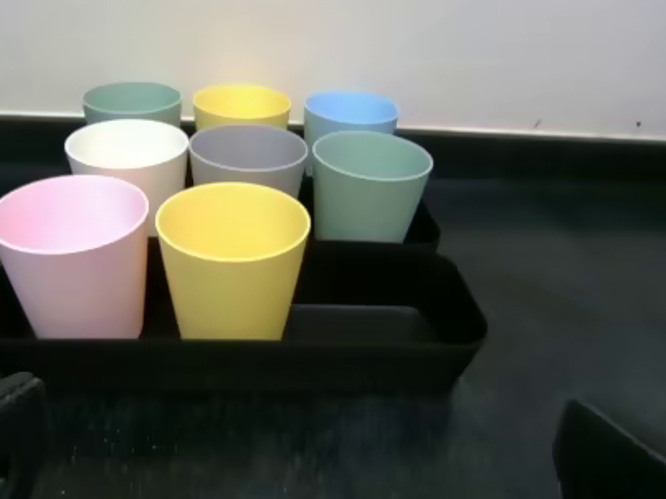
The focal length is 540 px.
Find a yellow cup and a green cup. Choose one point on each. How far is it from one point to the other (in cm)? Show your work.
Yellow cup: pixel (232, 225), depth ≈ 29.4 cm
Green cup: pixel (387, 166), depth ≈ 38.0 cm
Offset across the image ≈ 11.3 cm
Depth offset = 38.0 - 29.4 = 8.6 cm
Total distance = √(offset across the image² + depth offset²) = √(11.3² + 8.6²) = 14.2 cm
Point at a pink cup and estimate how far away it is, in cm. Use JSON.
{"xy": [66, 223], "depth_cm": 29.0}
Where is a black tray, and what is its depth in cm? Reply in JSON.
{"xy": [387, 327], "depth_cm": 33.9}
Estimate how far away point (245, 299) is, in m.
0.253
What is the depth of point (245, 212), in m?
0.291
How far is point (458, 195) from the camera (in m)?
0.489
